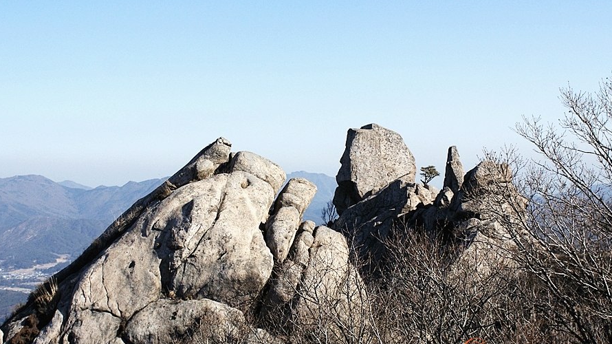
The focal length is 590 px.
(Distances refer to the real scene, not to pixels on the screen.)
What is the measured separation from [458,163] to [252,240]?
1561 cm

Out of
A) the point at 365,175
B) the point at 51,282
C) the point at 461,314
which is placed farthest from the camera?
the point at 365,175

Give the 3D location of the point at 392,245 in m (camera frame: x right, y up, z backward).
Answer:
(3.80, -3.23, -25.78)

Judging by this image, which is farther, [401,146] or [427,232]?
[401,146]

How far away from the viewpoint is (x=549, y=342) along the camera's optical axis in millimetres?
18688

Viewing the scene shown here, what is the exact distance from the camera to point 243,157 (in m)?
25.0

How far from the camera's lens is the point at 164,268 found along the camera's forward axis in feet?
67.7

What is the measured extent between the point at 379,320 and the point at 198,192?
8256 mm

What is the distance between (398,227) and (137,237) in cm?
1328

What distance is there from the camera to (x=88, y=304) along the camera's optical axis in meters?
20.1

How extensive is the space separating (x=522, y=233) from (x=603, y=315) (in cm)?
492

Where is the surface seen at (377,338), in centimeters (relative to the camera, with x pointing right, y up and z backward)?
(216, -507, -1794)

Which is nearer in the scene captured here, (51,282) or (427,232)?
(51,282)

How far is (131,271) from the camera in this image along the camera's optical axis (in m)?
20.7

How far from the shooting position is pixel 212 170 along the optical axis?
24.9 metres

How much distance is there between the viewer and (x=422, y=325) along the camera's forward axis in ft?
59.5

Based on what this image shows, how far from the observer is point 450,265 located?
2256 cm

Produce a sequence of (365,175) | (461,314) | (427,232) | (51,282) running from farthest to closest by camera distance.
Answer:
(365,175), (427,232), (51,282), (461,314)

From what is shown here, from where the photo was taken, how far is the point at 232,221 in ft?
70.4

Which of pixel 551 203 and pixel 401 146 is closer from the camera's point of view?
pixel 551 203

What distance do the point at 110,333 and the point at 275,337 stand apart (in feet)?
18.0

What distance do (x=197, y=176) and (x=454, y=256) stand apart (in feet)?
37.1

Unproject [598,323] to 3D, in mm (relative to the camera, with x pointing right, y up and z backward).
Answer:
(9562, -4936, -19428)
